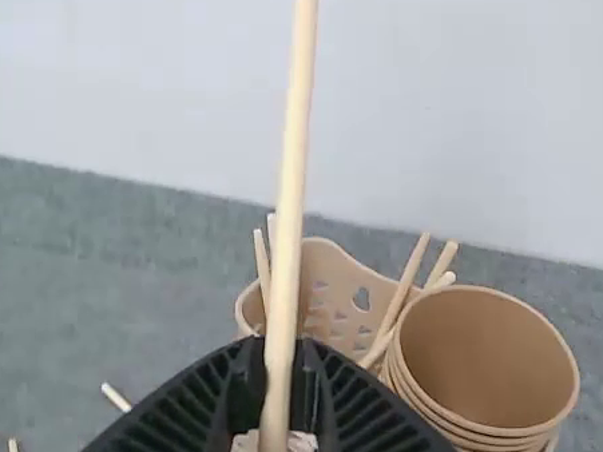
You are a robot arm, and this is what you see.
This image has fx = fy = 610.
(1) Distance of point <401, 151> from the lens (cm)?
Solution: 53.1
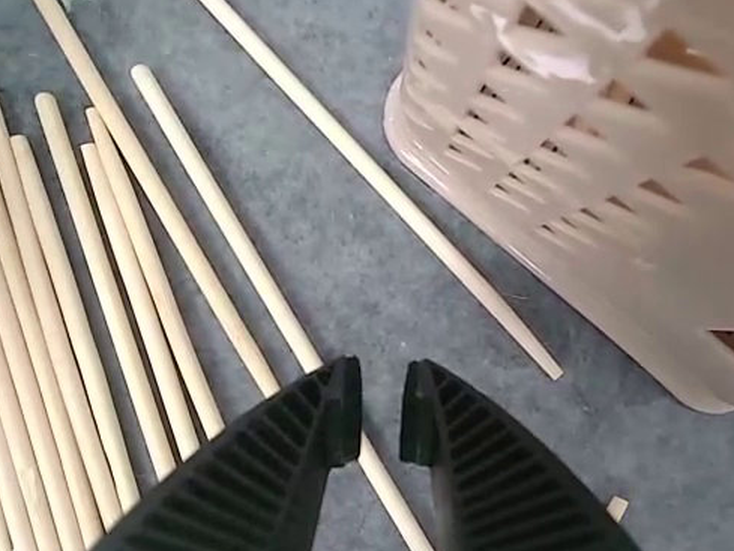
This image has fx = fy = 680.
(2) Distance of point <144, 228> from the lens (cm)?
Solution: 20.4
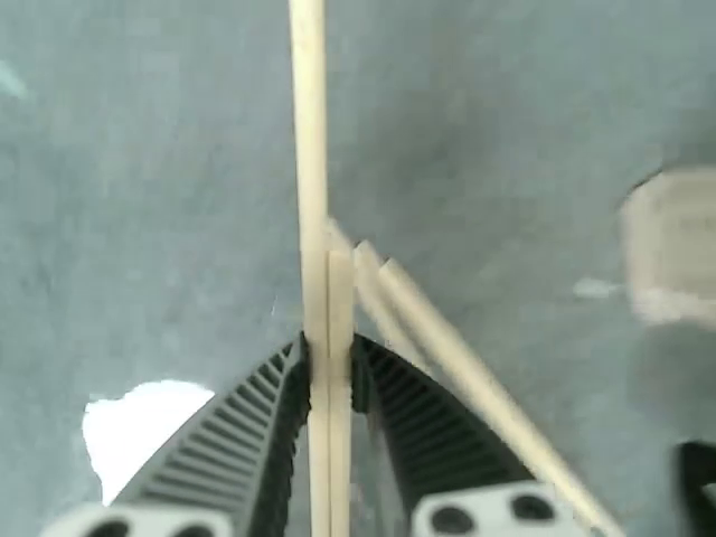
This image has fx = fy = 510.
(3) Distance of point <557, 406> from the lens (cm)?
Solution: 25.9
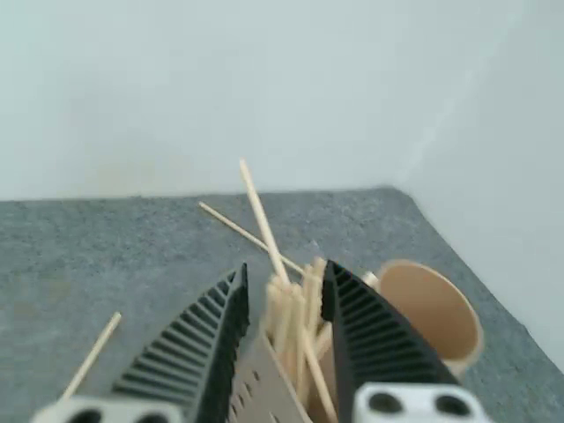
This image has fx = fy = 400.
(4) Distance of point <398, 330> from the lens (cm)?
Solution: 9.6
